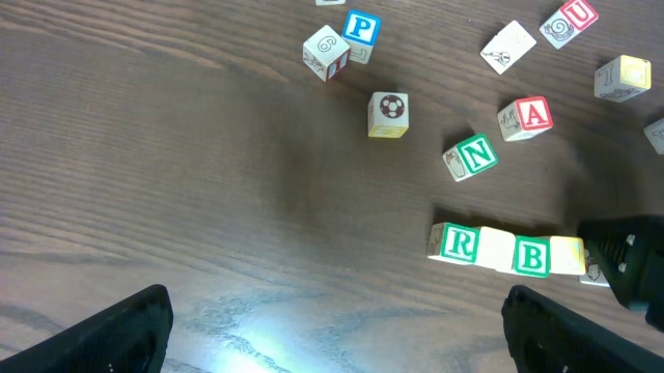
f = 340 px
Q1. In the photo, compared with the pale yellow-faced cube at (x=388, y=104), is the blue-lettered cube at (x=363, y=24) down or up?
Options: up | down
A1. up

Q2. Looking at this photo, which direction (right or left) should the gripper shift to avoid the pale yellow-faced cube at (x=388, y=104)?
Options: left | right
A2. left

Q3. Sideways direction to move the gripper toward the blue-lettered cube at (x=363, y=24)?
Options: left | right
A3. right

